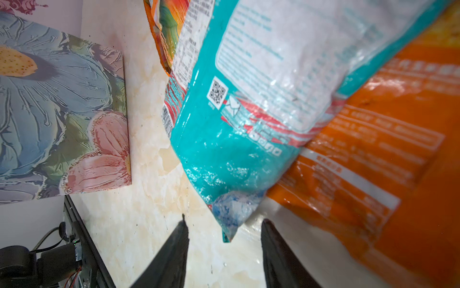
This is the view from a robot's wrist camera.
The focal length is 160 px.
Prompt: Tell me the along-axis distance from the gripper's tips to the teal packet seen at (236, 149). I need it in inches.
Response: 0.5

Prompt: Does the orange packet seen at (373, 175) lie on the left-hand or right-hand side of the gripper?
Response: right

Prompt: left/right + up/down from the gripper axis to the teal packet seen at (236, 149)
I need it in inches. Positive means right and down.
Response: (0.3, -1.7)

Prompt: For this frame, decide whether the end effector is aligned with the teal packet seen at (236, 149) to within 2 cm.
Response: nope

